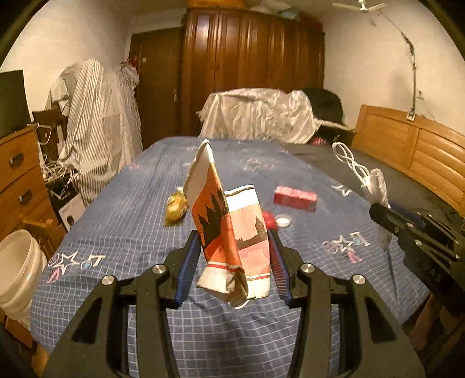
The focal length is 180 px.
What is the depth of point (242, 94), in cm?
149.6
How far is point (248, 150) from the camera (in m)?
1.06
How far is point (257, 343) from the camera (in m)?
0.16
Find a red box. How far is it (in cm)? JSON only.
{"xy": [286, 196], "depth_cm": 50.9}
